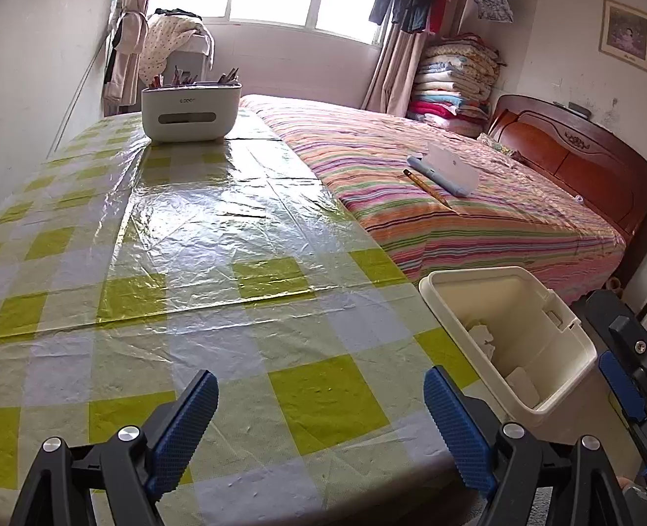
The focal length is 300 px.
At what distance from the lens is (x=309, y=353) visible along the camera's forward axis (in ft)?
0.615

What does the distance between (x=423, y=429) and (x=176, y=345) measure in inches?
6.34

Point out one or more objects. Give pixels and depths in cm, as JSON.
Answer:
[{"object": "cream plastic bin", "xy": [538, 348], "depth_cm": 31.9}, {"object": "checked tablecloth", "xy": [173, 250], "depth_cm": 24.8}, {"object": "striped bed", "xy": [444, 191], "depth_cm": 52.4}]

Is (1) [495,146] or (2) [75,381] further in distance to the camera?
(1) [495,146]

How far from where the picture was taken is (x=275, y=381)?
165mm

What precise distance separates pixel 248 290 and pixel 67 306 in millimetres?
151

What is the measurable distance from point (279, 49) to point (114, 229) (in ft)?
8.876

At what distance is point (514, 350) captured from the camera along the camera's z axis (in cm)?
35.1

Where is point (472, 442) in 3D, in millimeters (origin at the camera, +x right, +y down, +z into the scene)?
(43, 50, 67)

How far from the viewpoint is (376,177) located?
0.509 metres

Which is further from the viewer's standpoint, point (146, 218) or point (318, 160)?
point (318, 160)

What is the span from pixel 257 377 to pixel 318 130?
744 millimetres

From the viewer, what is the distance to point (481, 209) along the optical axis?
1.675 feet

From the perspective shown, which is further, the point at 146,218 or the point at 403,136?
the point at 403,136

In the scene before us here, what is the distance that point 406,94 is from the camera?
8.129 feet

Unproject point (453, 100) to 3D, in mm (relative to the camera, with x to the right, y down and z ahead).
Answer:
(1110, -1423, 2166)

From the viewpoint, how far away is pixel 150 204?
0.311m

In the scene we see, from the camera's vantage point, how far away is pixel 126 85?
121.8 centimetres
